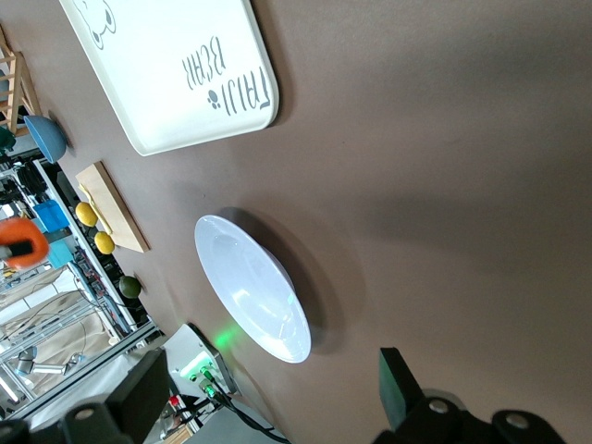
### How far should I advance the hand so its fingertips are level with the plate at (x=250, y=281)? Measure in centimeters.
32.5 centimeters.

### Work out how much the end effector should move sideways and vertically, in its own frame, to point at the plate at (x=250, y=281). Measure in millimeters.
Left 52 millimeters, then down 58 millimeters.

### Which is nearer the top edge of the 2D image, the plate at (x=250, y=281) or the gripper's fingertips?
The plate at (x=250, y=281).

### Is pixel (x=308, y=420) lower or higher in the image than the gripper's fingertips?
Lower.

